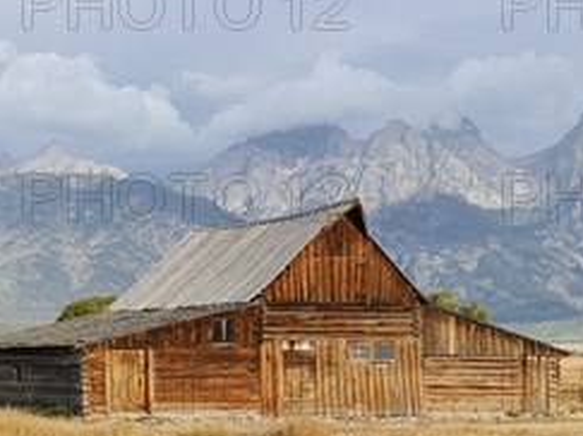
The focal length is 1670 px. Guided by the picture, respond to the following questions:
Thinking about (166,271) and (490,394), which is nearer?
(490,394)

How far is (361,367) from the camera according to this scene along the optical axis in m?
53.3

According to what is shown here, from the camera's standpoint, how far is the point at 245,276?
2147 inches

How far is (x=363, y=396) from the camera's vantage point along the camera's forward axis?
174ft

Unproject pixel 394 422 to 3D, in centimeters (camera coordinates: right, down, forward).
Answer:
(310, 616, 5027)

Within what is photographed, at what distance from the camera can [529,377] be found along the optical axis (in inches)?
2198

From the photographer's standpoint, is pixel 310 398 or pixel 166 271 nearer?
pixel 310 398

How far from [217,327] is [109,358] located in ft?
12.1

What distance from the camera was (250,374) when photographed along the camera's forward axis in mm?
51648

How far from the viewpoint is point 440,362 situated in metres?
54.5

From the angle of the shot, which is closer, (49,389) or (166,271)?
(49,389)

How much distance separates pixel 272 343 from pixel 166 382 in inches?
148

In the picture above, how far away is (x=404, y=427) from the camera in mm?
44799

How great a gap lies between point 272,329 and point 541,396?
32.9 ft

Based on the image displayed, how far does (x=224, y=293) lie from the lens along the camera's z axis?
2156 inches

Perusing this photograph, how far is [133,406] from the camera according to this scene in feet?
163

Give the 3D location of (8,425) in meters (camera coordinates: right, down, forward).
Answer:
(-5.98, 4.39, 35.20)

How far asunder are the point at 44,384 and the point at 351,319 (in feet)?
32.7

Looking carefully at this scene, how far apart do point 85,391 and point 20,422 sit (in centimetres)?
1280

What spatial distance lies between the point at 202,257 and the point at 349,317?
10.8 m

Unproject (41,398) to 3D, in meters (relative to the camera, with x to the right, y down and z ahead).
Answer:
(-7.91, 5.75, 52.85)
